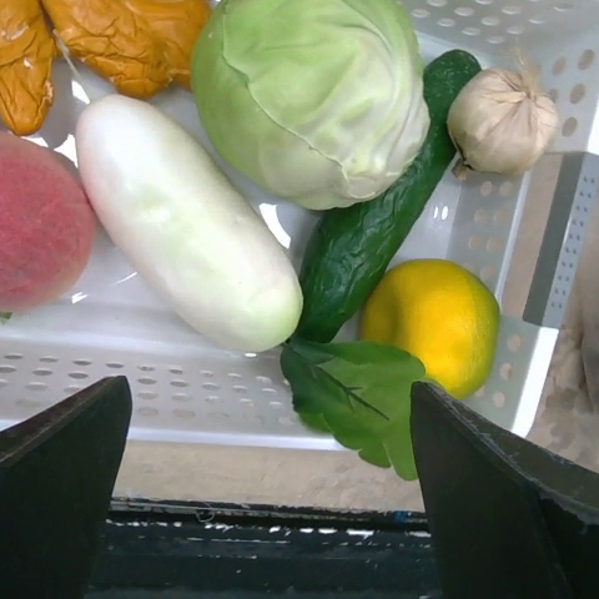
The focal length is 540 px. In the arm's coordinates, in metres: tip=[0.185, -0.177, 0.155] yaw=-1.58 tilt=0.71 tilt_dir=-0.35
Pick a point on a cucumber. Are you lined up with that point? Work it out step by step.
Cucumber: at (363, 230)
Going straight down, the gripper lands at: (218, 321)
Error right in the image ≈ 0.073 m
Error up in the image ≈ 0.040 m
Image right, in the arm's axes = (cos(yaw), sin(yaw)) = (cos(-1.58), sin(-1.58)) = (-0.009, -1.000)
Image up, in the arm's axes = (-sin(yaw), cos(yaw)) = (1.000, -0.009)
Move = error right * image right + error up * image up = 0.073 * (-0.009, -1.000) + 0.040 * (1.000, -0.009) = (0.039, -0.073) m
Target = tip + move = (0.185, -0.177) + (0.039, -0.073) = (0.224, -0.250) m
Length of the move = sqrt(0.039^2 + (-0.073)^2) = 0.083 m
Lined up (within 0.02 m)? 0.083 >= 0.02, so no
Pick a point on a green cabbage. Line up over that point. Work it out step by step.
Green cabbage: at (308, 65)
Going straight down, the gripper lands at: (218, 321)
Error right in the image ≈ 0.024 m
Error up in the image ≈ 0.097 m
Image right, in the arm's axes = (cos(yaw), sin(yaw)) = (cos(-1.58), sin(-1.58)) = (-0.009, -1.000)
Image up, in the arm's axes = (-sin(yaw), cos(yaw)) = (1.000, -0.009)
Move = error right * image right + error up * image up = 0.024 * (-0.009, -1.000) + 0.097 * (1.000, -0.009) = (0.097, -0.025) m
Target = tip + move = (0.185, -0.177) + (0.097, -0.025) = (0.282, -0.202) m
Length of the move = sqrt(0.097^2 + (-0.025)^2) = 0.100 m
Lined up before the move (within 0.02 m)? 0.100 >= 0.02, so no
